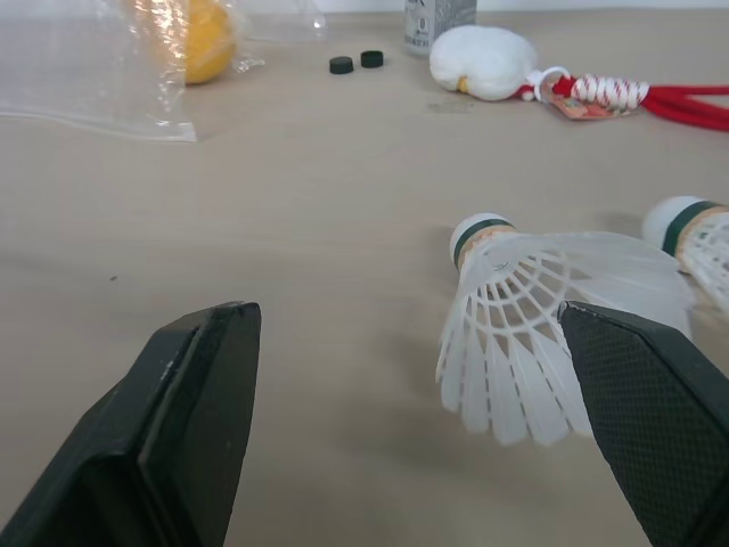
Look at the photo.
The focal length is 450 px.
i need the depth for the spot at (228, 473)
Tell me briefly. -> Measured from the camera, the spot at (228, 473) is 7.3 centimetres away.
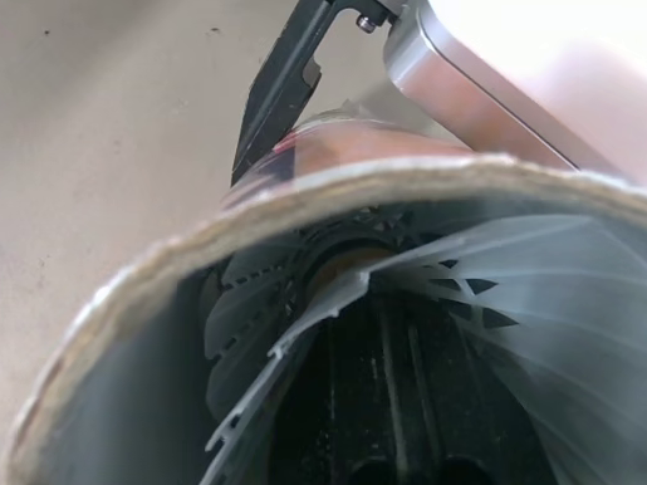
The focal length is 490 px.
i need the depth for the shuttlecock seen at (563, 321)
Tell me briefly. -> Measured from the camera, the shuttlecock seen at (563, 321) is 7.6 centimetres away.
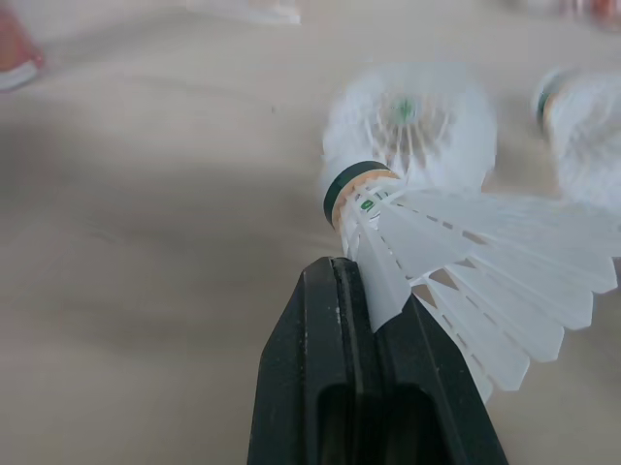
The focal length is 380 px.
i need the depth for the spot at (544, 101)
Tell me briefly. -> Measured from the camera, the spot at (544, 101) is 19.5 centimetres away.
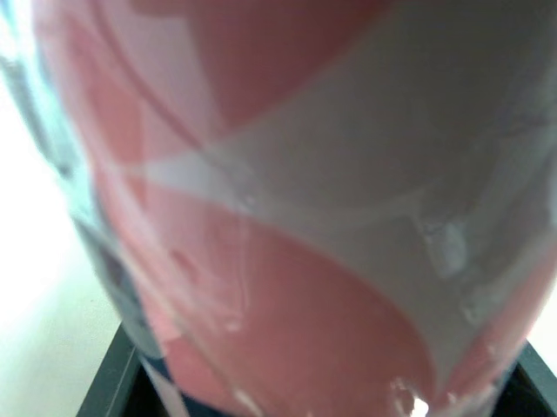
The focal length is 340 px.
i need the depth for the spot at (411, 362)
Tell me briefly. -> Measured from the camera, the spot at (411, 362) is 6.4 centimetres away.
